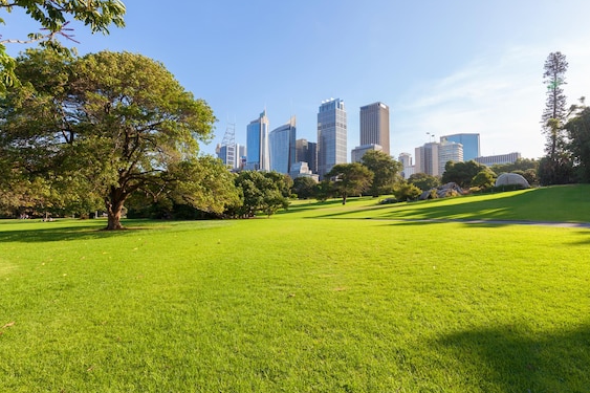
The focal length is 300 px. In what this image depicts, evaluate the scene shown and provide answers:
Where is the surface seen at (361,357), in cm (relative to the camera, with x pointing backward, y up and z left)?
(-266, -143, -59)

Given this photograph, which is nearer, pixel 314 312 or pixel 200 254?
pixel 314 312

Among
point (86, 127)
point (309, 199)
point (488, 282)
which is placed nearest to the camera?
point (488, 282)

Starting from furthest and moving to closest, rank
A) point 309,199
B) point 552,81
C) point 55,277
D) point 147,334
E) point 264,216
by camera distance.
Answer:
1. point 309,199
2. point 552,81
3. point 264,216
4. point 55,277
5. point 147,334

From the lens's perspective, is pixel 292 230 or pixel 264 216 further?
pixel 264 216

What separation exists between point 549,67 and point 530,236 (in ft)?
206

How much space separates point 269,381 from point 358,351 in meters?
0.86

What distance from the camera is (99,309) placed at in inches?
158

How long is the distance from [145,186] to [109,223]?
3042 millimetres

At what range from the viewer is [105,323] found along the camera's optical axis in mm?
3568

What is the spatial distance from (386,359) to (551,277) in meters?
3.56

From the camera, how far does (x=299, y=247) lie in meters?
8.05

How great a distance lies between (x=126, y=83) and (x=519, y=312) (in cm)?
1562

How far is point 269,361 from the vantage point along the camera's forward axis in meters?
2.67

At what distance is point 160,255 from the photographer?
7.81 metres

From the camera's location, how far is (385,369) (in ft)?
8.15

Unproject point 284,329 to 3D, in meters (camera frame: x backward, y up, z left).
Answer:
(-3.21, -1.41, 0.11)

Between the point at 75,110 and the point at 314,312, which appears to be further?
the point at 75,110

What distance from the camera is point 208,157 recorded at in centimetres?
1591

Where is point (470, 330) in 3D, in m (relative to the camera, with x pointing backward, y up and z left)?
(-3.02, -1.37, -1.79)

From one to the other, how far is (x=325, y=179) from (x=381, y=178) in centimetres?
1246

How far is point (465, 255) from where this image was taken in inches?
240

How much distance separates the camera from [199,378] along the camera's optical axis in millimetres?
2488
